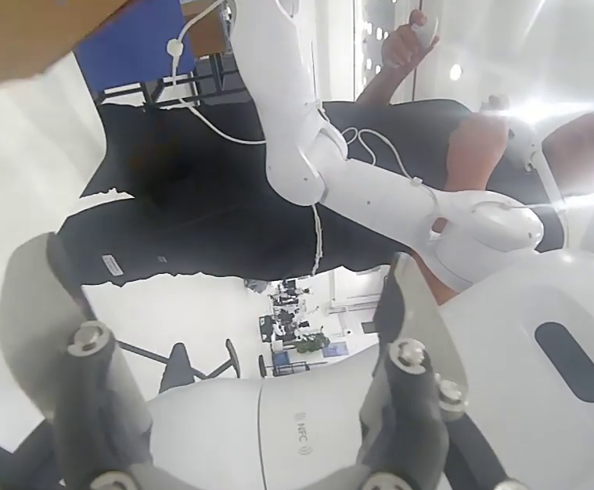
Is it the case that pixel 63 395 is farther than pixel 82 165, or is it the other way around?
pixel 82 165

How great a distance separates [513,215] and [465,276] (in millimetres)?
99

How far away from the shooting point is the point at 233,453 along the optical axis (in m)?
0.321

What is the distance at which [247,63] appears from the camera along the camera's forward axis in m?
0.421

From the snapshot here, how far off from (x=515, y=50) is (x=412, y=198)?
6.494 metres

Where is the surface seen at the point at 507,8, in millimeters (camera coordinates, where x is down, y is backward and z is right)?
(-3326, -5485, 2958)

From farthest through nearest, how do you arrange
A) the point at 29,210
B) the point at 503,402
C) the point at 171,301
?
the point at 171,301
the point at 29,210
the point at 503,402

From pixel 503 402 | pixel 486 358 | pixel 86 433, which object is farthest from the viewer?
pixel 486 358

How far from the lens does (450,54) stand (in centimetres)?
668.9

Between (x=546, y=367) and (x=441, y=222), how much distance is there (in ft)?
0.893

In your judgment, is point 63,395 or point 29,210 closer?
point 63,395

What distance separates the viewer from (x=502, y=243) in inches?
19.49

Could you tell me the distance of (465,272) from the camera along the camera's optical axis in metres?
0.535

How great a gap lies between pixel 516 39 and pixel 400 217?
646.0cm

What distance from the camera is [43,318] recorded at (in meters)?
0.084

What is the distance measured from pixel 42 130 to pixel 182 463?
404 mm

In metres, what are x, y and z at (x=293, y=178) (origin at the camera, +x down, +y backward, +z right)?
(-0.098, -0.558, -0.006)

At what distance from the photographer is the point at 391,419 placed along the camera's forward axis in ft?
0.253

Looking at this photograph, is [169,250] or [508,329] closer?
[508,329]

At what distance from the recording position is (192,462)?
1.025ft

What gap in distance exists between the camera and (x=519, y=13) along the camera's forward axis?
5360 mm

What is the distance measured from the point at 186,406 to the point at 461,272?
0.399 m

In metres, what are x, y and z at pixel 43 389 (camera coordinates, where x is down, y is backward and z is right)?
(0.030, -0.071, -0.053)
